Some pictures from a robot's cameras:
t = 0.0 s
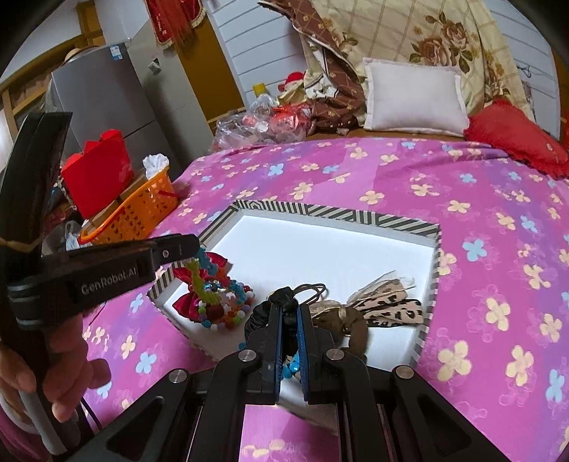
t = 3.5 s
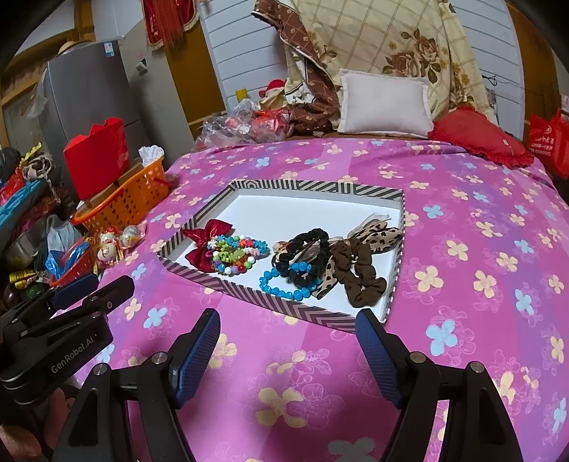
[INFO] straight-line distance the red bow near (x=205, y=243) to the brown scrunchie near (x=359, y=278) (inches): 9
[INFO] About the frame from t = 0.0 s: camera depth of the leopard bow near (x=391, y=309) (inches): 7
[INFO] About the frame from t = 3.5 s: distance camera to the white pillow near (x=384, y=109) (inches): 30
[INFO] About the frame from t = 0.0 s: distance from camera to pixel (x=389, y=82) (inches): 26
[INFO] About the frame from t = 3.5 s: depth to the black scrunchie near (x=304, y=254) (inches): 10
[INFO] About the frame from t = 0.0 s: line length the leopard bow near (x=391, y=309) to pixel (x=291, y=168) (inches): 17
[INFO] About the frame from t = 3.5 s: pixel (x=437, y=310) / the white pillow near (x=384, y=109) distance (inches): 34
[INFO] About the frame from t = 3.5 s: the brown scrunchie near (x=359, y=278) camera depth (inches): 9
